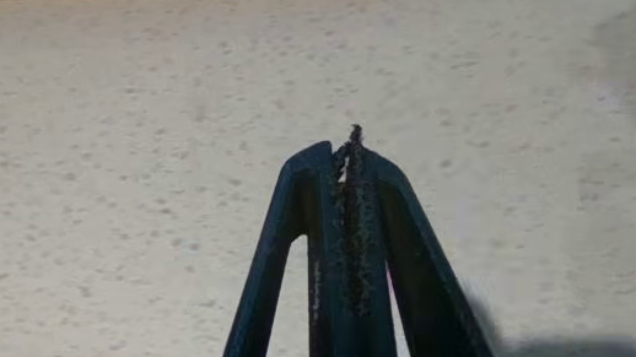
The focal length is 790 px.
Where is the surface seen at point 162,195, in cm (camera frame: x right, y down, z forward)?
(-6.8, 0.8, 33.6)

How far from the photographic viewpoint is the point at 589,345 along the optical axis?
0.296 meters

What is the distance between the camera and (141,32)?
36.8cm

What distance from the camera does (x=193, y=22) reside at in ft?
1.201

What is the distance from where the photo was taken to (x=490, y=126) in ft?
1.083

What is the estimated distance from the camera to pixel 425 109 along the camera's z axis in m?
0.337

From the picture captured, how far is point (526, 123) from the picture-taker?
32.9cm

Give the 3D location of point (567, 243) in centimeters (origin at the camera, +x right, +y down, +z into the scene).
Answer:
(9.6, 2.6, 31.0)

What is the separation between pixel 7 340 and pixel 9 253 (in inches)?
1.53

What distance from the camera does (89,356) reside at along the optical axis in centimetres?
31.5

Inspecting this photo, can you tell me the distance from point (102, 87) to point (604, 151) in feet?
0.721

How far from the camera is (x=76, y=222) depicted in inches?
13.27

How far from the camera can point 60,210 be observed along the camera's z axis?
0.340m

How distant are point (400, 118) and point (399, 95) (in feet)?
0.037

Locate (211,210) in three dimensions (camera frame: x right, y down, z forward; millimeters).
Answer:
(-46, 14, 331)
